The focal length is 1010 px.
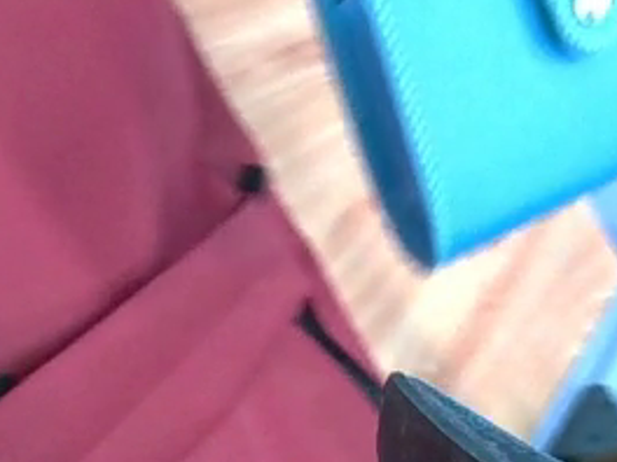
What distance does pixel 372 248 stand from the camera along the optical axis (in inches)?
21.74

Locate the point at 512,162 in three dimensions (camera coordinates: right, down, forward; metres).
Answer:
(0.045, -0.016, 0.245)

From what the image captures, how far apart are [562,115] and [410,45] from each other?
0.140 feet

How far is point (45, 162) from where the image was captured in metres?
0.269

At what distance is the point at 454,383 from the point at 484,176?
0.335 m

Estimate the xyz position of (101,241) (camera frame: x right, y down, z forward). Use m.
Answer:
(-0.058, 0.003, 0.278)

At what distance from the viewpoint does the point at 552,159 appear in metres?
0.249

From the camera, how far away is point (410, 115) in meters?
0.233

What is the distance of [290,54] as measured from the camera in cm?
56.6

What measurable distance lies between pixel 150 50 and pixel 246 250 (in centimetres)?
7.2

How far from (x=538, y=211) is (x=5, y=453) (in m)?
0.136

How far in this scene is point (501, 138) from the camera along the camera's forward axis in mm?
243

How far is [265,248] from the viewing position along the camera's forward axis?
0.351 metres

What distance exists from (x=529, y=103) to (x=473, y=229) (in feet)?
0.102

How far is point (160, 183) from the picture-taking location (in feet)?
1.035

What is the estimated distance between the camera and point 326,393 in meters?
0.392

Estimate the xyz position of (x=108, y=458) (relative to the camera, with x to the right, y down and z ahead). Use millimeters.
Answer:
(-52, 59, 255)
